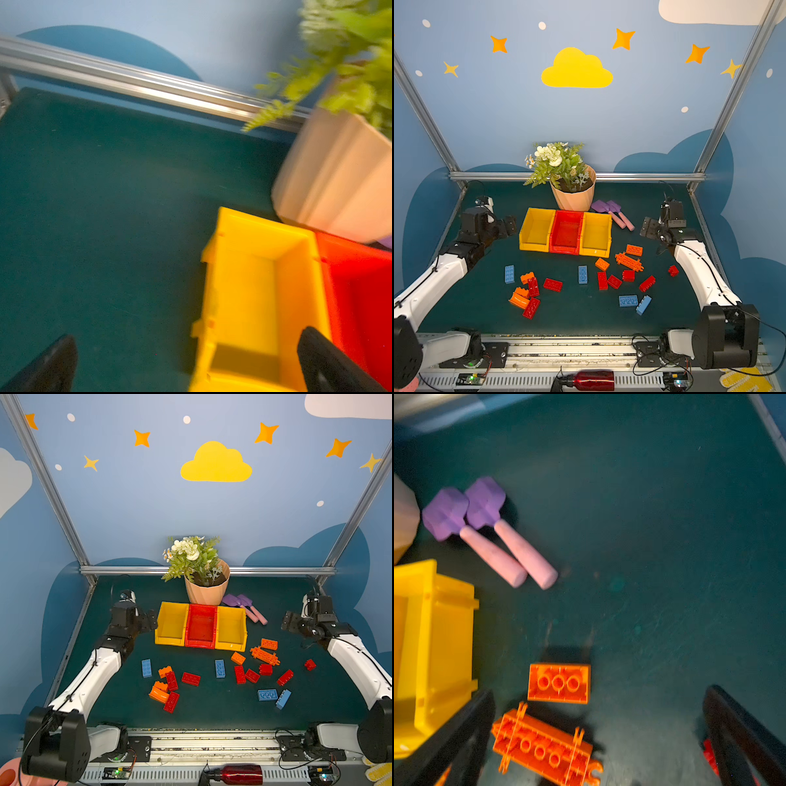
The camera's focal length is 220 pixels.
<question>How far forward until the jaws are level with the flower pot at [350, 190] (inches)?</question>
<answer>6.2</answer>
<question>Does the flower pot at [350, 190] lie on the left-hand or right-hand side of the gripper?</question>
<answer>right</answer>
